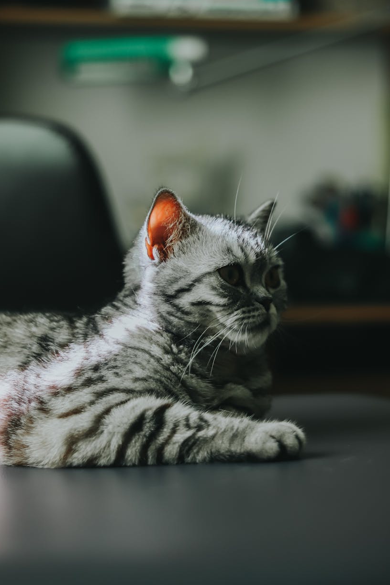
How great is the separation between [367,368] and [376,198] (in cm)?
59

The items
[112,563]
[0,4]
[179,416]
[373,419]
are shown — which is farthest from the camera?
[0,4]

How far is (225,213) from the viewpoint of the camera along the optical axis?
0.79 m

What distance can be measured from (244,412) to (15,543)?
0.98 ft

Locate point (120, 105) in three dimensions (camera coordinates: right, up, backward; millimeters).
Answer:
(-203, 510, -1850)

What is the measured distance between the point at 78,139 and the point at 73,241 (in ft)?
0.58

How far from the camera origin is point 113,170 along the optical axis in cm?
186

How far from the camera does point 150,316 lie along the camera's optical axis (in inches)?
25.9

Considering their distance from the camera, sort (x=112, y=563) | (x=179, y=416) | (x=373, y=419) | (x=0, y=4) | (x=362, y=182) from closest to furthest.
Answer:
(x=112, y=563)
(x=179, y=416)
(x=373, y=419)
(x=0, y=4)
(x=362, y=182)

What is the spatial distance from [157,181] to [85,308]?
1.18 meters

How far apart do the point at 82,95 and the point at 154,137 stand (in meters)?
0.22

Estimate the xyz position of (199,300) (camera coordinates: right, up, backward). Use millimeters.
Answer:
(5, -8, -650)

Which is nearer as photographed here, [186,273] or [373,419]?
[186,273]

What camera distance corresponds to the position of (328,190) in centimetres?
191

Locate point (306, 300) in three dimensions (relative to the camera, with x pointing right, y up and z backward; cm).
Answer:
(26, -2, -158)

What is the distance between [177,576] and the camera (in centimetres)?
39

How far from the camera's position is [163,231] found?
2.16 feet

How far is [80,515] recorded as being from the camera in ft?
1.55

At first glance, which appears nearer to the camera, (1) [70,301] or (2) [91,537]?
(2) [91,537]

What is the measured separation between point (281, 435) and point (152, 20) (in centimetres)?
138

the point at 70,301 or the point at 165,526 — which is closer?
the point at 165,526

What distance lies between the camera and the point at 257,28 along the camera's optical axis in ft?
5.89

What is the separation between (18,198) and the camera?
3.56 feet
